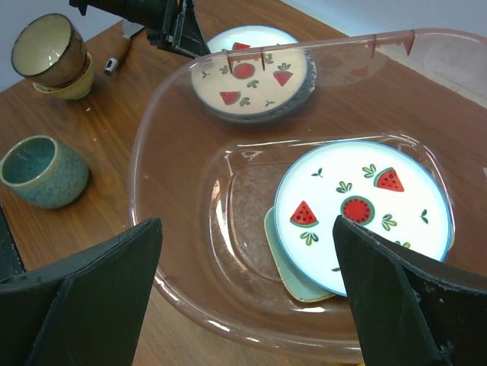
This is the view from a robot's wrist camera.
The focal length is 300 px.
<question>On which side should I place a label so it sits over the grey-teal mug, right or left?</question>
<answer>left</answer>
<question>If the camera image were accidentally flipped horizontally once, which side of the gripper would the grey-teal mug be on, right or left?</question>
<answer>right</answer>
